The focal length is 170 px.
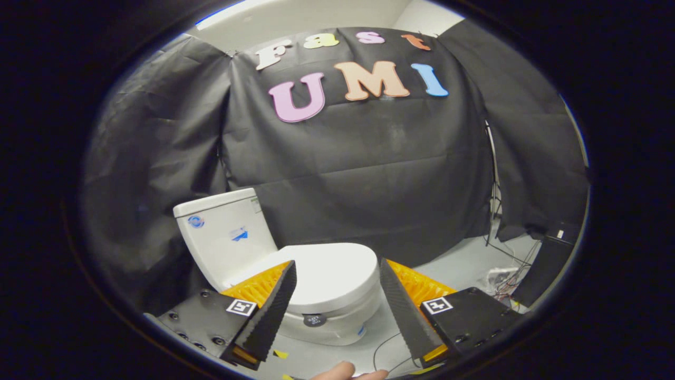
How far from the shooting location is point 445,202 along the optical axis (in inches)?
31.18

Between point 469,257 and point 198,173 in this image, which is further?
point 469,257

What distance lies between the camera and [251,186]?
0.821 m

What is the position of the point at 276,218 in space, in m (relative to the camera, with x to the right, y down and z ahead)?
(-0.341, 0.126, 0.845)

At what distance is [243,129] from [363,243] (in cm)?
95.2

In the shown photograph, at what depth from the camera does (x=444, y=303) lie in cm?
5.8

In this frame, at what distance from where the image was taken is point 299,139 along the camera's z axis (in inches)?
30.11

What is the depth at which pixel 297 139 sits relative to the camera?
76.5 cm

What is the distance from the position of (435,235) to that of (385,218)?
329mm

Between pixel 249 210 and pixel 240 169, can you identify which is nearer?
pixel 249 210

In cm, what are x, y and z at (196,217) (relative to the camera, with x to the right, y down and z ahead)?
(-44.1, 7.2, 38.5)

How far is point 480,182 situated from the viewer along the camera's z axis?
0.783 meters

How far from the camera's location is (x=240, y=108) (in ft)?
2.417

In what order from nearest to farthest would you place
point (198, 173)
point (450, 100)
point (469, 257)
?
point (198, 173) < point (450, 100) < point (469, 257)

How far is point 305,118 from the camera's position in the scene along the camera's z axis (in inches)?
29.28

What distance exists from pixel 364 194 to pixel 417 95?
0.652 metres

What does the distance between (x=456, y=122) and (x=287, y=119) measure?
88.4 centimetres

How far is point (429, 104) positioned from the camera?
680mm

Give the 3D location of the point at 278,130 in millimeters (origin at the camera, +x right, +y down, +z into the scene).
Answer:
(-319, -383, 763)

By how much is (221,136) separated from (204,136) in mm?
144

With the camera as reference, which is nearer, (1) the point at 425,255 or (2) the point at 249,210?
(2) the point at 249,210

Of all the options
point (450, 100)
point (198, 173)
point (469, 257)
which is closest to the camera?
point (198, 173)

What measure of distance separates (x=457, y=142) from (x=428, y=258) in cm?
77.0
